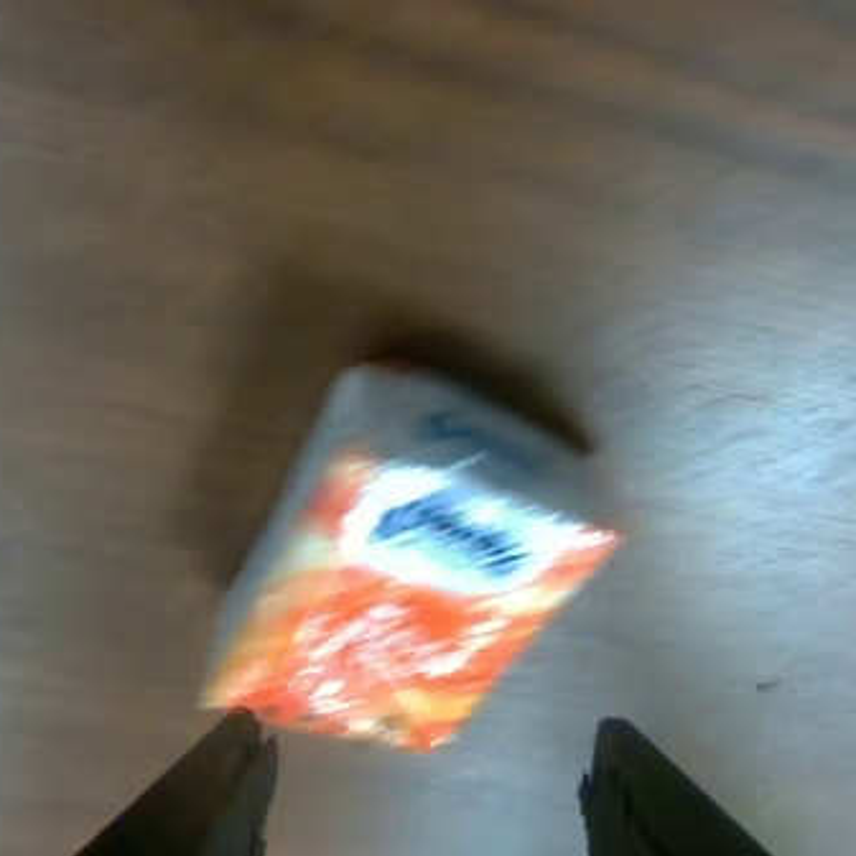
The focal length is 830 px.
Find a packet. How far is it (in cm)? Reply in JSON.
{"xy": [439, 538], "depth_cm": 13.2}
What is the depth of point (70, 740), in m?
0.220
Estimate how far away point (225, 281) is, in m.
0.137
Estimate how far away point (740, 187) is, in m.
0.126
